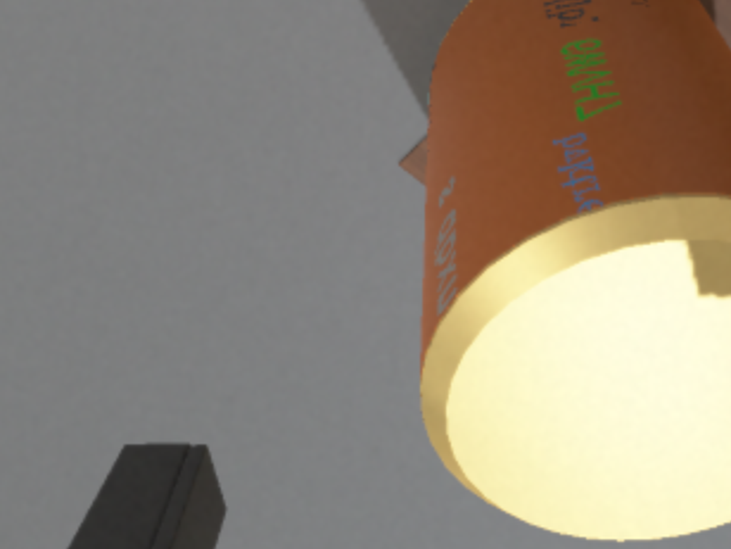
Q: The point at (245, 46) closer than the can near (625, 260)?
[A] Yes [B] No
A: B
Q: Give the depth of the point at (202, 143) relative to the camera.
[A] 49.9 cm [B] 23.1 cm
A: B
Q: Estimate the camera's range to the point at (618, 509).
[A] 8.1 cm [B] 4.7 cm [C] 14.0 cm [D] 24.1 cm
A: C
